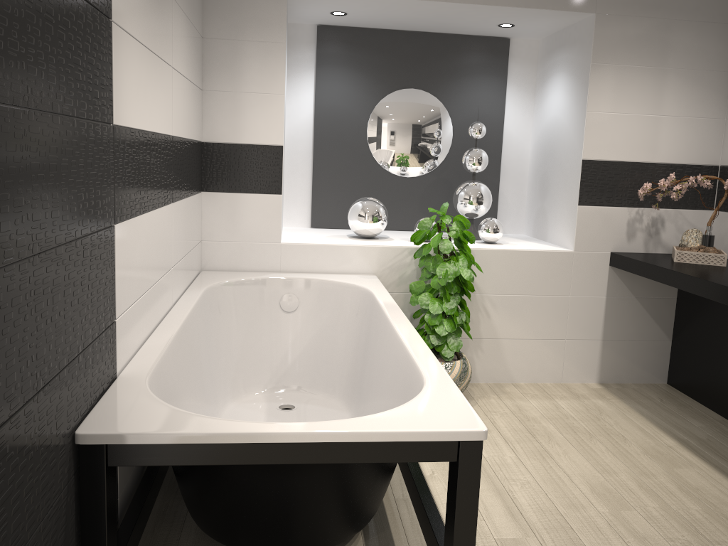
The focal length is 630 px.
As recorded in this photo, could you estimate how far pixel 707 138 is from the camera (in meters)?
3.86

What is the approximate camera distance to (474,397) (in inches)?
145

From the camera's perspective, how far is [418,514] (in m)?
2.10

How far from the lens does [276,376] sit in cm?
354

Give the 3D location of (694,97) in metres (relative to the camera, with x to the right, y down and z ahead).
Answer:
(2.00, -0.94, 3.81)

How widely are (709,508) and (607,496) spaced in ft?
1.30

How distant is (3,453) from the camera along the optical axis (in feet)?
3.69

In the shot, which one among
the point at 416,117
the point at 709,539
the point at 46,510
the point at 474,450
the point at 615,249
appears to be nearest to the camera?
the point at 46,510

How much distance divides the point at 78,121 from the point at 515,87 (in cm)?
364

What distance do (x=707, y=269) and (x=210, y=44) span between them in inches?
116

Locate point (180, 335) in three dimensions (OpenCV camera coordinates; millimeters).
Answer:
(-704, 322, 2424)

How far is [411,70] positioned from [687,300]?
7.68 ft

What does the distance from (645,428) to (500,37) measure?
9.02 ft

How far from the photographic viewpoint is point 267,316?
11.5 feet

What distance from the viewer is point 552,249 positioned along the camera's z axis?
3.87m

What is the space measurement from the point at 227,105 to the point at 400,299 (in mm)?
1502

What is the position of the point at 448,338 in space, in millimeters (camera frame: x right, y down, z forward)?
(461, 473, 3447)

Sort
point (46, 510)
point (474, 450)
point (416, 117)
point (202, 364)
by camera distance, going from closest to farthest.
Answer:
point (46, 510)
point (474, 450)
point (202, 364)
point (416, 117)

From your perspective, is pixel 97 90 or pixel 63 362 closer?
pixel 63 362

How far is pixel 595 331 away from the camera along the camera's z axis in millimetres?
3962

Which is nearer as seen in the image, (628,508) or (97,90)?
(97,90)

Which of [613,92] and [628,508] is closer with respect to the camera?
[628,508]

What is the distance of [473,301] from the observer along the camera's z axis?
3.84 metres
